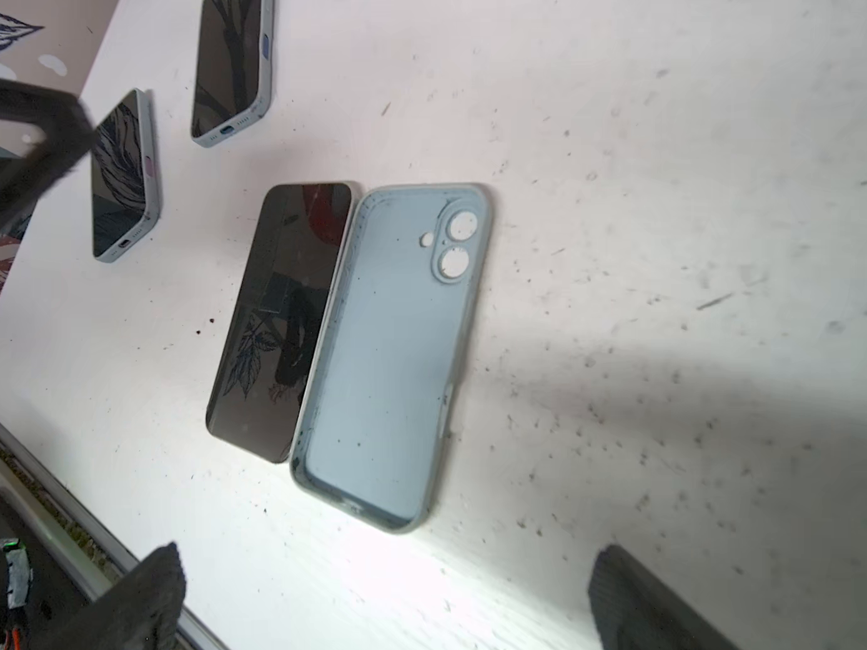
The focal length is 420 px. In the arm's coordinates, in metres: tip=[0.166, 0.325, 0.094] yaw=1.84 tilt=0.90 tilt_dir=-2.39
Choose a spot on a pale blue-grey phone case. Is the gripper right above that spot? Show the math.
Pale blue-grey phone case: pixel (397, 316)
Going straight down, the gripper lands at: (497, 521)
Error right in the image ≈ -0.042 m
Error up in the image ≈ 0.086 m
Image right, in the arm's axes = (cos(yaw), sin(yaw)) = (cos(1.84), sin(1.84)) = (-0.266, 0.964)
Image up, in the arm's axes = (-sin(yaw), cos(yaw)) = (-0.964, -0.266)
Move = error right × image right + error up × image up = -0.042 × (-0.266, 0.964) + 0.086 × (-0.964, -0.266) = (-0.072, -0.063) m
Goal = tip + move = (0.166, 0.325) + (-0.072, -0.063) = (0.094, 0.262) m
Distance to move = √((-0.072)² + (-0.063)²) = 0.096 m
Lined up (within 0.02 m)? 0.096 ≥ 0.02, so no
